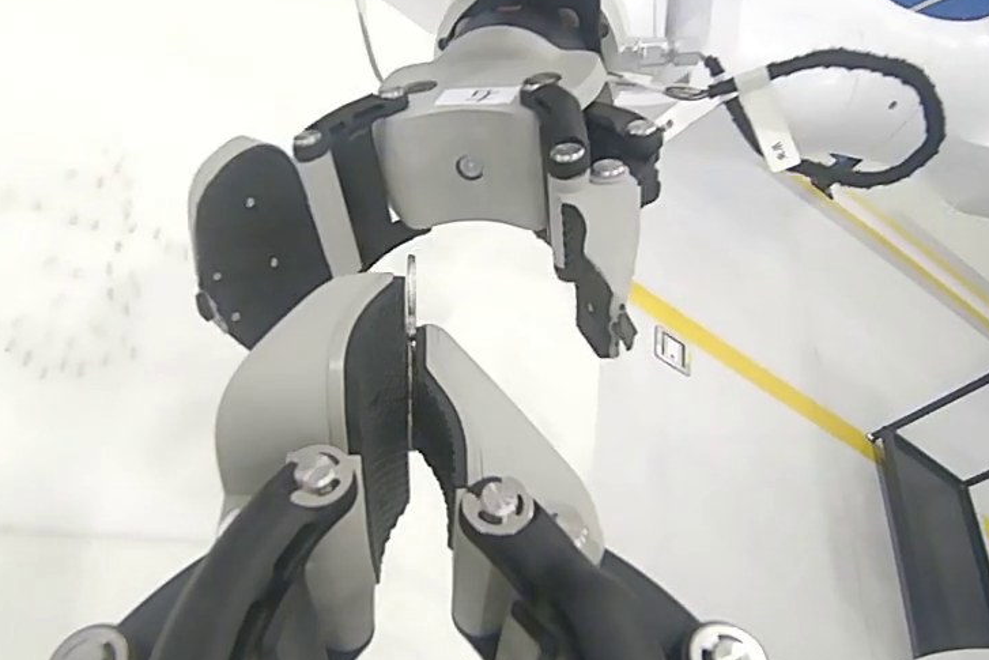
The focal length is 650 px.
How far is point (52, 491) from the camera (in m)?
0.252
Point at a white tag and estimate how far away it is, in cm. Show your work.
Position in the image: (506, 91)
Endpoints: (437, 98), (517, 94)
Size in the image = sqrt((517 - 437)**2 + (98 - 94)**2) = 80 px
True size ~ 2.3 cm
Depth = focal length * true size / size in the image = 650 * 2.3 / 80 = 18.7 cm
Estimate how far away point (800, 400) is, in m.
1.915
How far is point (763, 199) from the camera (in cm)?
258.5
